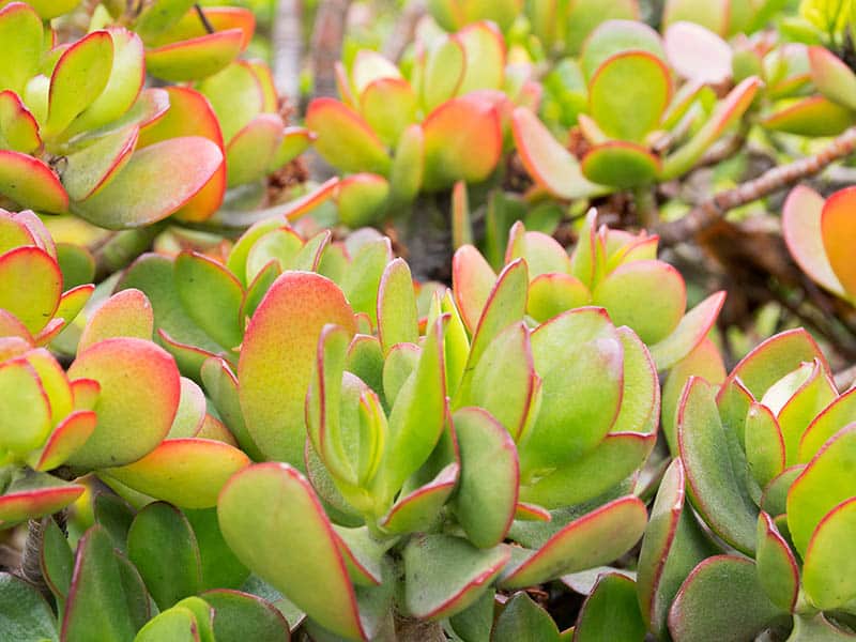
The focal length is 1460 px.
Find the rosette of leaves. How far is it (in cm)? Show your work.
Location: (244, 281)
Edge pixels: (154, 316), (387, 239)
Size in pixels = √((387 - 154)² + (316 - 239)²) = 245 px
Physical size ≈ 6.6 cm
Distance from the camera = focal length × physical size / size in pixels = 1460 × 6.6 / 245 = 39.3 cm
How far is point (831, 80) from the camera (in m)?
0.484
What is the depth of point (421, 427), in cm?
30.6
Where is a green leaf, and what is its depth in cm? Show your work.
Location: (285, 366)
Edge pixels: (263, 452), (306, 272)
Size in pixels = √((306 - 263)² + (452 - 272)²) = 185 px
Physical size ≈ 4.1 cm
Distance from the camera = focal length × physical size / size in pixels = 1460 × 4.1 / 185 = 32.4 cm
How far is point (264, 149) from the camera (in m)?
0.441
